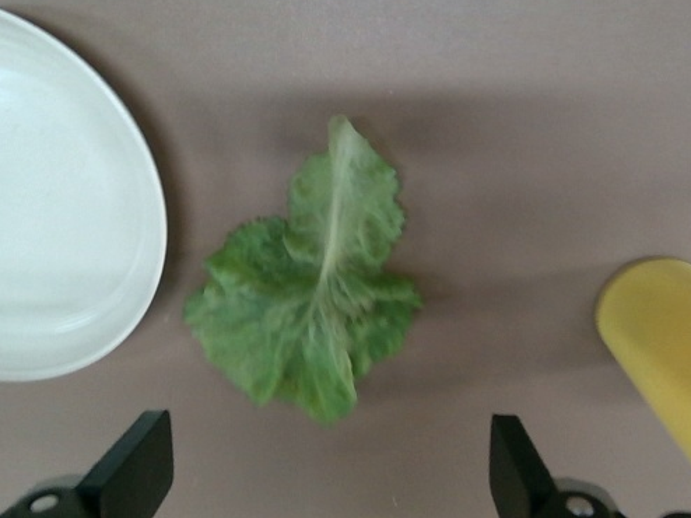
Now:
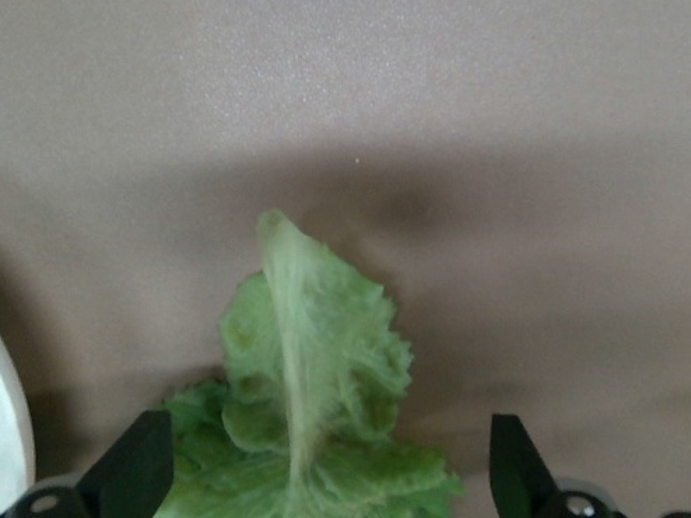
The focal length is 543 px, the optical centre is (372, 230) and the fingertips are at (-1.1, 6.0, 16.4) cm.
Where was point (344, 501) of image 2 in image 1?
[350, 298]
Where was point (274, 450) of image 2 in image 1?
[312, 262]
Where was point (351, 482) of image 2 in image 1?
[356, 286]
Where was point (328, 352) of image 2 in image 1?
[357, 205]
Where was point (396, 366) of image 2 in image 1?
[393, 223]
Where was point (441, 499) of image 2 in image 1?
[406, 312]
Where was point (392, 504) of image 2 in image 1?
[375, 311]
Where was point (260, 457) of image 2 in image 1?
[302, 266]
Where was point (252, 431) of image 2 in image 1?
[300, 249]
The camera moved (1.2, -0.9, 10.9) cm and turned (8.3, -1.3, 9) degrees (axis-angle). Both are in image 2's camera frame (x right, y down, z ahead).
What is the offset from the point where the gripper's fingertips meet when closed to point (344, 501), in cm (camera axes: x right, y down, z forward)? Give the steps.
Match in image 1: (350, 298)
Lens distortion: small
Without the rotation = (350, 298) rotated by (-8.3, 1.3, -9) degrees = (379, 381)
Disparity in y = 381 - 501 = -120 px
Pixels from centre = 381 - 230 = 151 px
Depth = (focal length · move down - pixels from centre · move ahead) / disparity = (543 · (-0.9) - 151 · 10.9) / (-120) = (-488.7 - 1645.9) / (-120) = -2134.6 / (-120) = 17.8 cm
Right of the camera = (x - centre x) · depth / focal length = (344 - 372) · 17.8 / 543 = -0.9 cm
Down from the camera = (y - centre y) · depth / focal length = (501 - 230) · 17.8 / 543 = 8.9 cm
From the fingertips = (right, down, depth) - fingertips = (-0.9, 8.9, 17.8) - (-1.1, 6.0, 16.4) = (0.2, 2.9, 1.4) cm
Would the fingertips close on that exact spot? no
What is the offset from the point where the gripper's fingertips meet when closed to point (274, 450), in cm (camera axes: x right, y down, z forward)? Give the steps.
Match in image 1: (312, 262)
Lens distortion: small
Without the rotation = (312, 262) rotated by (-8.3, 1.3, -9) degrees = (335, 350)
Disparity in y = 350 - 450 = -100 px
Pixels from centre = 350 - 230 = 120 px
Depth = (focal length · move down - pixels from centre · move ahead) / disparity = (543 · (-0.9) - 120 · 10.9) / (-100) = (-488.7 - 1308) / (-100) = -1796.7 / (-100) = 18.0 cm
Right of the camera = (x - centre x) · depth / focal length = (274 - 372) · 18.0 / 543 = -3.2 cm
Down from the camera = (y - centre y) · depth / focal length = (450 - 230) · 18.0 / 543 = 7.3 cm
From the fingertips = (right, down, depth) - fingertips = (-3.2, 7.3, 18.0) - (-1.1, 6.0, 16.4) = (-2.1, 1.3, 1.6) cm
Would the fingertips close on that exact spot? maybe
